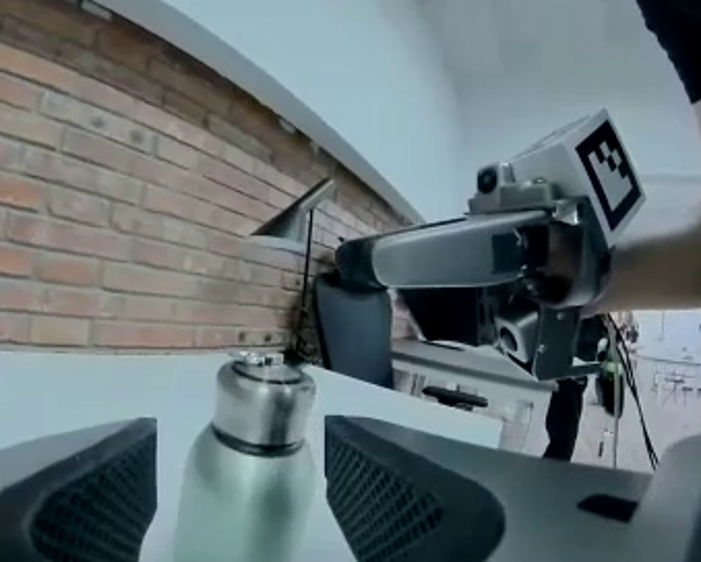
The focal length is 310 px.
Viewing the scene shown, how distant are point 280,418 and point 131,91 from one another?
26.48 inches

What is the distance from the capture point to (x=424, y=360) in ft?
4.30

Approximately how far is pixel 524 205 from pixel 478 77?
3.26m

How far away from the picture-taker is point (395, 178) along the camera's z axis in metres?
1.32

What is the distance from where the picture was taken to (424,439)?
8.3 cm

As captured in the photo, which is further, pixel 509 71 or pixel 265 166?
pixel 509 71

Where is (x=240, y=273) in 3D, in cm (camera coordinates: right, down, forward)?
(-28.2, -1.8, 77.9)

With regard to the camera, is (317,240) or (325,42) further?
(317,240)

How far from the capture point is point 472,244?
15.0 centimetres

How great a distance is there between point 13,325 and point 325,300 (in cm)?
80.8

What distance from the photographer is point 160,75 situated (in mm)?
508

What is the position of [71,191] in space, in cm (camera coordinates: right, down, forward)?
(-47.3, -16.2, 38.6)

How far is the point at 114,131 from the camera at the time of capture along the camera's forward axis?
1.453ft

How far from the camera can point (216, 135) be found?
2.175 ft

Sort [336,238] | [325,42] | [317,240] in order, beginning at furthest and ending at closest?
[336,238]
[317,240]
[325,42]

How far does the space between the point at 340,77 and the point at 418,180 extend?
2.616ft

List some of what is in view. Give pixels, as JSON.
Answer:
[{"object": "cup", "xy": [245, 482]}]

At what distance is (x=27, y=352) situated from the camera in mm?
334
